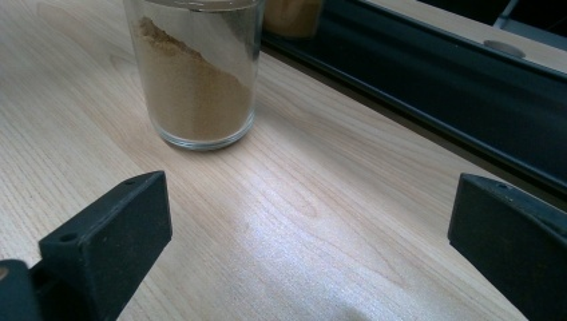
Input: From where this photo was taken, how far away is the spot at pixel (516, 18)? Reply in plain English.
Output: In this image, the depth of the spot at pixel (516, 18) is roughly 1.211 m.
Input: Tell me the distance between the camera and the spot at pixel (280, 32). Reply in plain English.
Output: The z-distance from the camera to the spot at pixel (280, 32) is 0.227 m.
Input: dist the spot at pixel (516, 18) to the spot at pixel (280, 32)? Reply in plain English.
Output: Between the spot at pixel (516, 18) and the spot at pixel (280, 32), the distance is 1.476 m.
